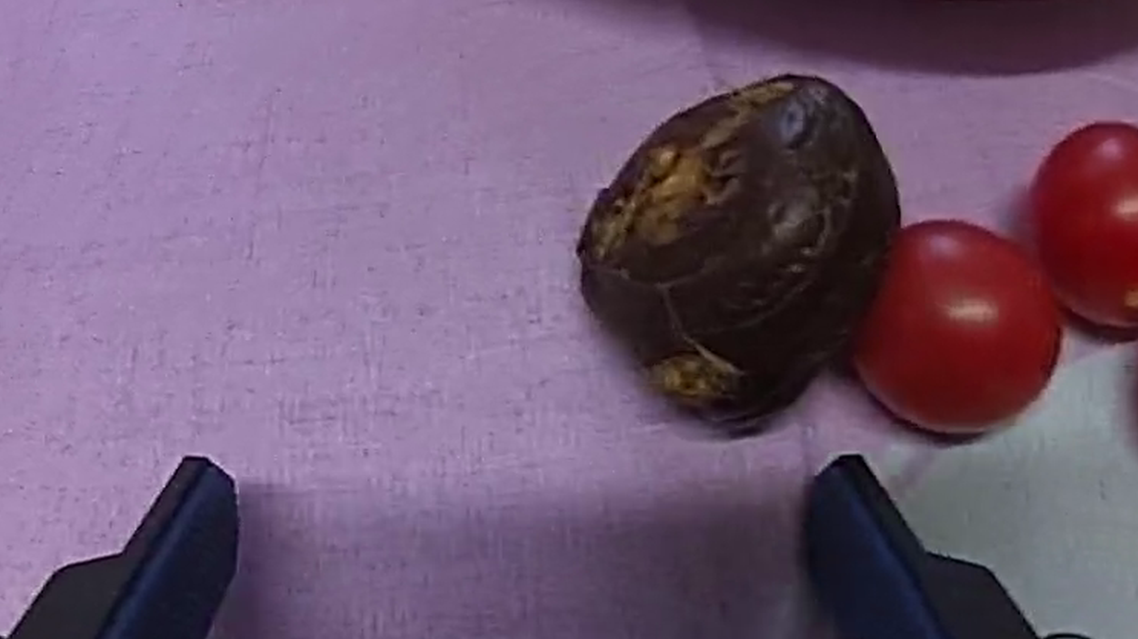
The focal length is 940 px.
object width the dark wrinkled fruit at pixel (732, 252): 4.3 centimeters
the dark wrinkled fruit at pixel (732, 252) depth: 10.9 centimeters
the cherry tomato at pixel (962, 327) depth: 10.8 centimeters
